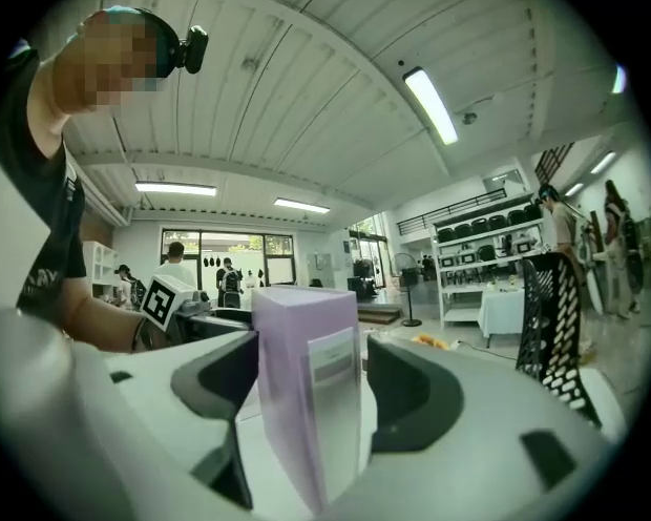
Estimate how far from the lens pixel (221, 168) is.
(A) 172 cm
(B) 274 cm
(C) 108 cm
(A) 172 cm
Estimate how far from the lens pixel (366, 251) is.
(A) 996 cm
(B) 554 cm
(B) 554 cm
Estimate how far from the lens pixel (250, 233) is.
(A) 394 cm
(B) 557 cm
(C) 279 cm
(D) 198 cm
(A) 394 cm
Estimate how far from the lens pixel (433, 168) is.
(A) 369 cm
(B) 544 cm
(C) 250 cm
(C) 250 cm
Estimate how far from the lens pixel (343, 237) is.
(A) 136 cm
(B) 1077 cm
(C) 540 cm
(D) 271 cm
(C) 540 cm
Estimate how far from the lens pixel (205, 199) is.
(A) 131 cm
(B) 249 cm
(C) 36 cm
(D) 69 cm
(B) 249 cm
